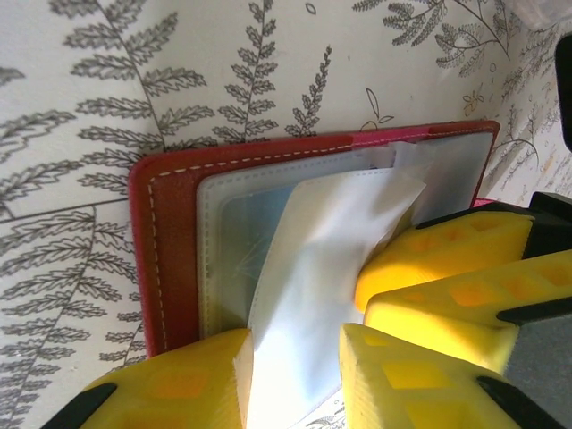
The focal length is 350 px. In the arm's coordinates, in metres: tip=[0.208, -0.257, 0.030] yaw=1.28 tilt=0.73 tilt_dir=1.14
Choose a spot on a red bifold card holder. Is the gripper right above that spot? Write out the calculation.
Red bifold card holder: pixel (201, 246)
Spot straight below the gripper: (270, 319)
Error right in the picture ≈ -0.016 m
Error up in the picture ≈ 0.034 m
Picture right, in the arm's axes = (cos(yaw), sin(yaw)) = (cos(1.28), sin(1.28)) = (0.287, 0.958)
Picture up, in the arm's axes = (-sin(yaw), cos(yaw)) = (-0.958, 0.287)
Move = error right · picture right + error up · picture up = -0.016 · (0.287, 0.958) + 0.034 · (-0.958, 0.287) = (-0.037, -0.006) m
New position = tip + move = (0.208, -0.257) + (-0.037, -0.006) = (0.171, -0.263) m
Distance to move = √((-0.037)² + (-0.006)²) = 0.037 m
Lined up (within 0.02 m)? 0.037 ≥ 0.02, so no
